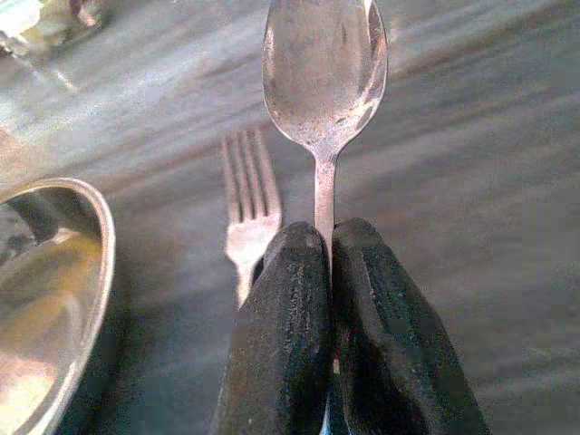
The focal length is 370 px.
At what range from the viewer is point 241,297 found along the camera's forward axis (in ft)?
0.37

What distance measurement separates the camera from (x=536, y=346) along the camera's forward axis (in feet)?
0.26

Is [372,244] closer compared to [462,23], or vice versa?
[372,244]

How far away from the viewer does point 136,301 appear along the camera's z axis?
0.430ft

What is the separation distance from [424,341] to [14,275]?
0.559 feet

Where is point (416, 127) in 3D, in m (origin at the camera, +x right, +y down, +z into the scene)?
(0.043, -0.029, 0.125)

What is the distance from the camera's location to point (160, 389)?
0.353ft

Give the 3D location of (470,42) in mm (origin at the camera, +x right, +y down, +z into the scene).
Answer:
(67, -64, 138)

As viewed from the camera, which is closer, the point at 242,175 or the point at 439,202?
the point at 439,202

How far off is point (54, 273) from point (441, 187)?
155 mm

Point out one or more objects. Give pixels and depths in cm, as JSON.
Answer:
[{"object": "spoon", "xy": [324, 68], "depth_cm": 11.2}]

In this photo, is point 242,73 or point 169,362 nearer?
point 169,362

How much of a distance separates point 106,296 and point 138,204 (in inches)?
2.39

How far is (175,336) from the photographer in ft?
0.38

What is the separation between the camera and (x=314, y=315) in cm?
6.4

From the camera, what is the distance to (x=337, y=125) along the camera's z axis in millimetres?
111

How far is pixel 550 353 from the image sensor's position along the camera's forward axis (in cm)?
7.7
